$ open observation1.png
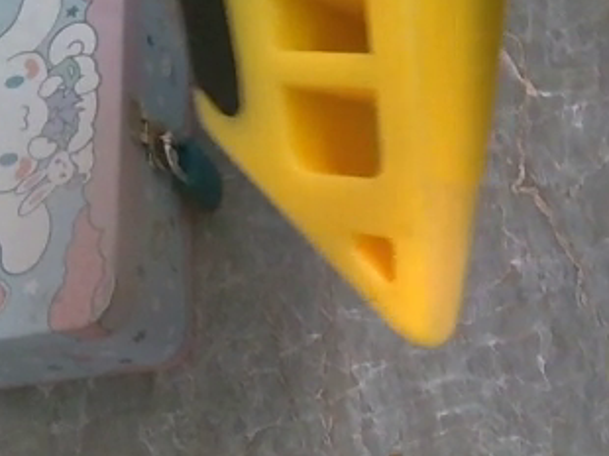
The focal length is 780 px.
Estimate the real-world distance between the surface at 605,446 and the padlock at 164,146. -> 0.215 m
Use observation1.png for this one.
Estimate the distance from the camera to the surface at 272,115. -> 0.086 m
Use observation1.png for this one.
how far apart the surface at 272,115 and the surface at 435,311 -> 0.029 m
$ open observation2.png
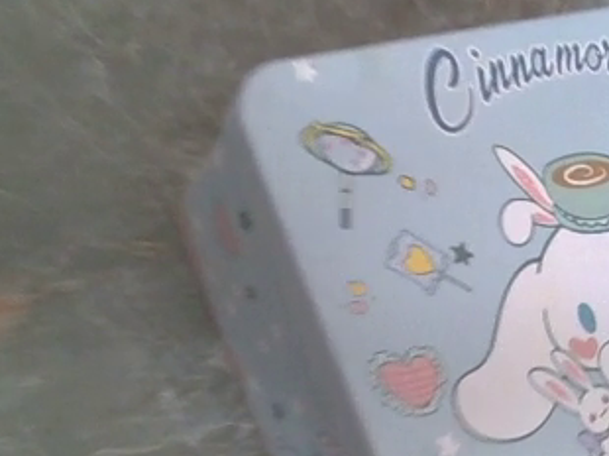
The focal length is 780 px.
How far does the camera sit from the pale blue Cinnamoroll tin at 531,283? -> 0.191 m
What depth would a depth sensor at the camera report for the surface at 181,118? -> 0.253 m
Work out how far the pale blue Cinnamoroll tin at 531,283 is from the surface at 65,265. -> 0.129 m
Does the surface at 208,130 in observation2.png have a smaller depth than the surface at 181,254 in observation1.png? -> yep
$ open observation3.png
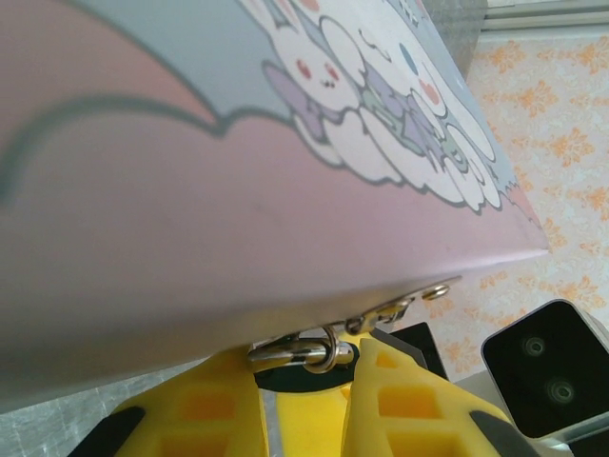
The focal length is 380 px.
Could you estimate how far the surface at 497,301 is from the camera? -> 0.580 m
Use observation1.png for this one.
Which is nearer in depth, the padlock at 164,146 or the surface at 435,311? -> the surface at 435,311
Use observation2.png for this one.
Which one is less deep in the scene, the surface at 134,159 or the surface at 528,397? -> the surface at 528,397
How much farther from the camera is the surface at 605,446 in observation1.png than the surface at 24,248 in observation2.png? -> 0.056 m
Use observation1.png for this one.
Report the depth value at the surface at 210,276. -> 0.354 m
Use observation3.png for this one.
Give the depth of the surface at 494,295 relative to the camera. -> 0.584 m
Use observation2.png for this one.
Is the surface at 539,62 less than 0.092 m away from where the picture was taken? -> nope
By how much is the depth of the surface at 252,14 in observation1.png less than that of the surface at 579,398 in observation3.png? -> 0.046 m
